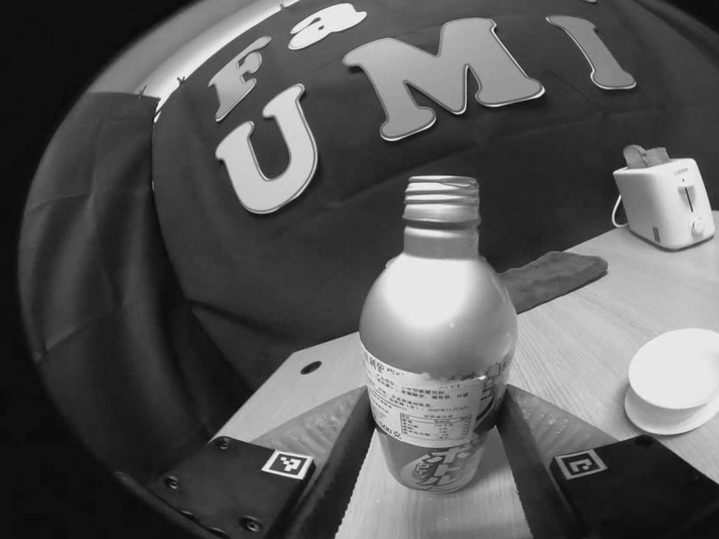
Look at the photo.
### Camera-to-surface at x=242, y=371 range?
Around 708 mm.

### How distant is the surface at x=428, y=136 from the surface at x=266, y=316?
583 mm or so.

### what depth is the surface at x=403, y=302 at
The surface at x=403, y=302 sits about 86 mm away.

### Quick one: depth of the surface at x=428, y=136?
Around 453 mm.

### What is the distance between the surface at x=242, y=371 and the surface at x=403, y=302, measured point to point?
Around 788 mm.

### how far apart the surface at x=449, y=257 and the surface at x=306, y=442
I'd say 95 mm.

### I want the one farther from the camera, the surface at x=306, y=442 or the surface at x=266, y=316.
The surface at x=266, y=316 sits farther back.

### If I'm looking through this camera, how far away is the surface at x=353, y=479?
Roughly 78 mm from the viewpoint.

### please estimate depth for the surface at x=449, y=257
The camera is 86 mm from the surface at x=449, y=257.

